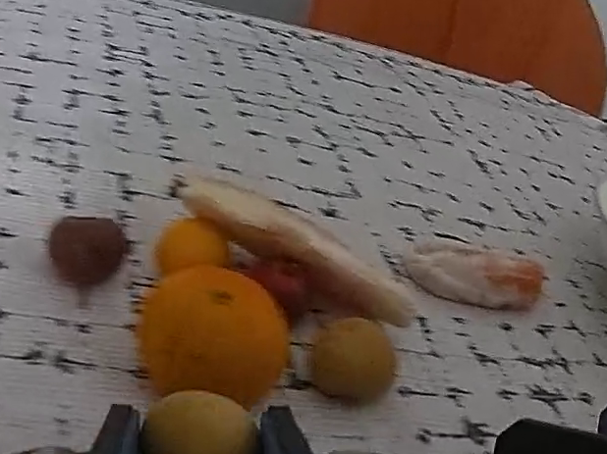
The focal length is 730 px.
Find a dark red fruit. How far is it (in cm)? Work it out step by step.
Pixel: (86, 246)
Endpoints: (47, 254), (127, 254)
Size in pixels = 127 - 47 = 80 px
Physical size ≈ 2.5 cm
Distance from the camera = focal length × physical size / size in pixels = 730 × 2.5 / 80 = 22.8 cm
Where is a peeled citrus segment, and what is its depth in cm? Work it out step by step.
Pixel: (477, 276)
Endpoints: (467, 305), (477, 247)
Size in pixels = √((477 - 467)² + (305 - 247)²) = 59 px
Physical size ≈ 2.4 cm
Distance from the camera = focal length × physical size / size in pixels = 730 × 2.4 / 59 = 29.7 cm
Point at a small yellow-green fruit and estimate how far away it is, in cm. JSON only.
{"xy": [199, 445], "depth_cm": 13.2}
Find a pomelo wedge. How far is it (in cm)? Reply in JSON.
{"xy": [301, 249], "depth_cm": 24.1}
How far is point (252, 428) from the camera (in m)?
0.14
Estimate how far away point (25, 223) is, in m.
0.25
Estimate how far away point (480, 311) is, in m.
0.29
